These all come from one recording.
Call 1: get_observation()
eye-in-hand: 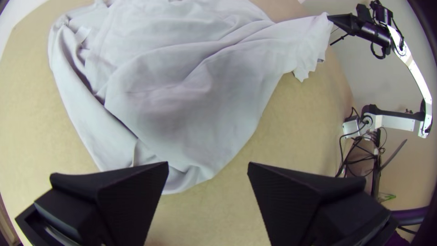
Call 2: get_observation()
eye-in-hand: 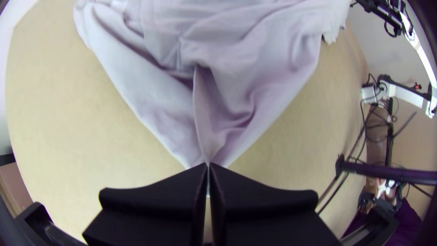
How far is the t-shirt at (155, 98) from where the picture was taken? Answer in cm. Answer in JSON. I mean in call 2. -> {"answer_cm": 16.9}
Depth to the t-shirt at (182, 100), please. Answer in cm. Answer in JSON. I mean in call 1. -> {"answer_cm": 17.7}
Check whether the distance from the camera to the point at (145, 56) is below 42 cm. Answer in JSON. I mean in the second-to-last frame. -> {"answer": true}
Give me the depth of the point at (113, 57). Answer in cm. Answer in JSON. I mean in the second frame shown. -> {"answer_cm": 15.2}
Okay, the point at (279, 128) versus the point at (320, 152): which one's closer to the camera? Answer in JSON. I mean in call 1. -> {"answer": "point at (279, 128)"}
